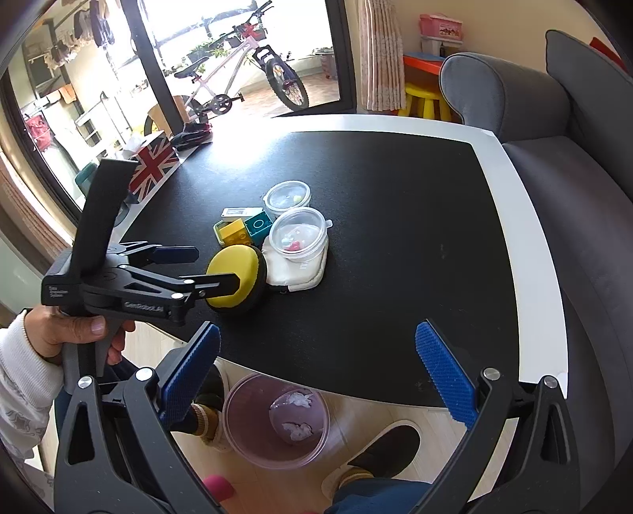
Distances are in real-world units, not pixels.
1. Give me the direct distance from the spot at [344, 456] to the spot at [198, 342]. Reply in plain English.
Straight line: 0.610 meters.
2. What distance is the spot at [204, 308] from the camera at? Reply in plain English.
Approximately 0.253 meters.
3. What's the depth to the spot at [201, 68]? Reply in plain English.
Approximately 1.118 meters.
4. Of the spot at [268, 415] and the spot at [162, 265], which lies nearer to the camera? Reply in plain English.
Pretty sure it's the spot at [162, 265].
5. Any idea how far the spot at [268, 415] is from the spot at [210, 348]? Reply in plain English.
0.576 meters
